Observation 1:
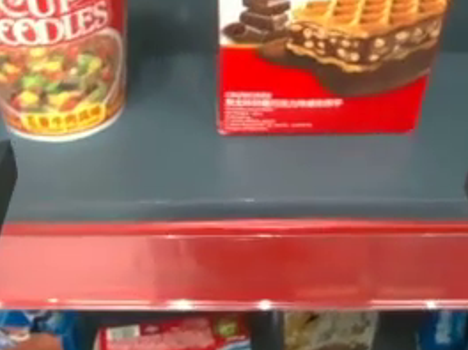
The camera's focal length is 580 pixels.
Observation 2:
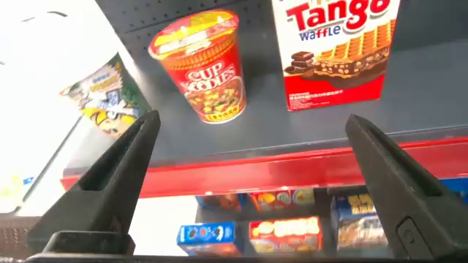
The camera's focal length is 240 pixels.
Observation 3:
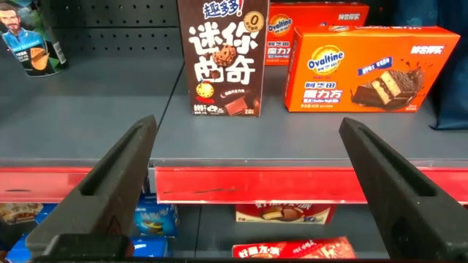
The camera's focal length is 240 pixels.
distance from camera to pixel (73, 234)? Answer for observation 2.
61 mm.

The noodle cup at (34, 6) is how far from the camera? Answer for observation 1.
236 mm.

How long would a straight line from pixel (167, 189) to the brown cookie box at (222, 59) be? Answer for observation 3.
153 mm.

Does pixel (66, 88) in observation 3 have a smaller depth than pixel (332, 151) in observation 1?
No.

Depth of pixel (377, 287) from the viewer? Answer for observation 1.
259 mm.

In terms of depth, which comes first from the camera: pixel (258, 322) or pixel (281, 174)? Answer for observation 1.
Pixel (281, 174).

